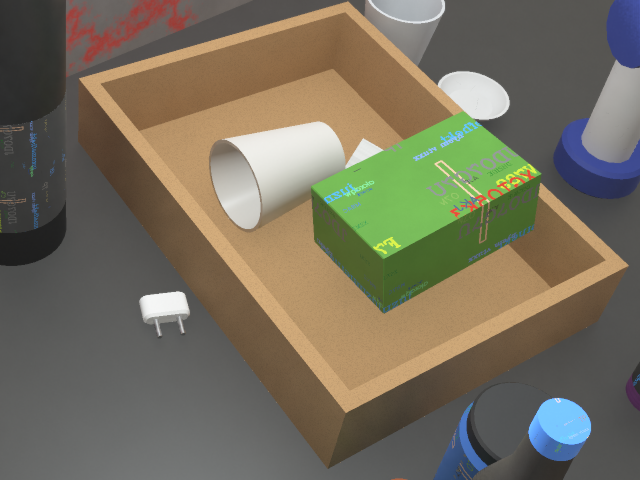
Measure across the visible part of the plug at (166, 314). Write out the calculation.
True size ≈ 3.7 cm
Opposite edges: (143, 318), (189, 312)
Apparent size = √((189 - 143)² + (318 - 312)²) = 46 px
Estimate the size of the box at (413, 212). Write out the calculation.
True size ≈ 17.5 cm
Opposite edges: (332, 258), (517, 154)
Apparent size = √((517 - 332)² + (258 - 154)²) = 212 px
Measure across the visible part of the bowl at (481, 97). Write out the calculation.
True size ≈ 6.9 cm
Opposite edges: (454, 72), (500, 115)
Apparent size = √((500 - 454)² + (115 - 72)²) = 63 px
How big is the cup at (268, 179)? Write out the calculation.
True size ≈ 11.9 cm
Opposite edges: (214, 189), (345, 165)
Apparent size = √((345 - 214)² + (189 - 165)²) = 133 px
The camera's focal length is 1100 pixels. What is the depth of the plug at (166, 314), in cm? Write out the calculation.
Distance = focal length · true size / apparent size = 1100 · 3.7 / 46 = 88.5 cm
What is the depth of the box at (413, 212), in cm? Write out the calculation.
Distance = focal length · true size / apparent size = 1100 · 17.5 / 212 = 90.8 cm
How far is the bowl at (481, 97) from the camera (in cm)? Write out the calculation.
Distance = focal length · true size / apparent size = 1100 · 6.9 / 63 = 120.5 cm
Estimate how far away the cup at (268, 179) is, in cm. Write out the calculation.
Distance = focal length · true size / apparent size = 1100 · 11.9 / 133 = 98.4 cm
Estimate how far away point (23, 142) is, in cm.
81.3
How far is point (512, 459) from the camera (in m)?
0.64
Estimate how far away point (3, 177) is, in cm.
83.3
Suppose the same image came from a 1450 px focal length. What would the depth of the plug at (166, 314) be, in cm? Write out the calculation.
Distance = focal length · true size / apparent size = 1450 · 3.7 / 46 = 116.6 cm
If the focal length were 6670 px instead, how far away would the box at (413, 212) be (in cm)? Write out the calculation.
Distance = focal length · true size / apparent size = 6670 · 17.5 / 212 = 550.6 cm
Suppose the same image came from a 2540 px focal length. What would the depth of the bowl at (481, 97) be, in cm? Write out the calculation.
Distance = focal length · true size / apparent size = 2540 · 6.9 / 63 = 278.2 cm
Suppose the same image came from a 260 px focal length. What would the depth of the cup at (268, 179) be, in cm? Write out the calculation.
Distance = focal length · true size / apparent size = 260 · 11.9 / 133 = 23.3 cm
